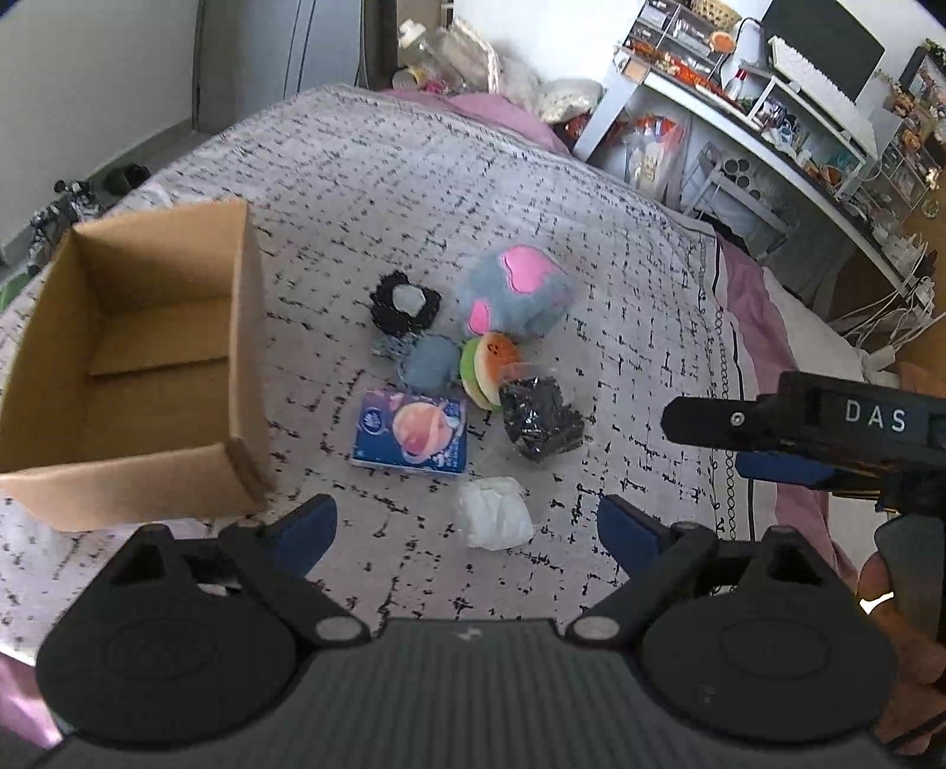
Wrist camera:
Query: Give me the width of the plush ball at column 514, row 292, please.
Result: Around 9.2 centimeters across.
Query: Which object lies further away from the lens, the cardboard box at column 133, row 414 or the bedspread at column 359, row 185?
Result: the bedspread
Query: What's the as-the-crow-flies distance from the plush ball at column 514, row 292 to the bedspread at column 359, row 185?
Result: approx 27.6 centimeters
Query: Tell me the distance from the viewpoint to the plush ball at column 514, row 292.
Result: It's 32.5 centimeters away.
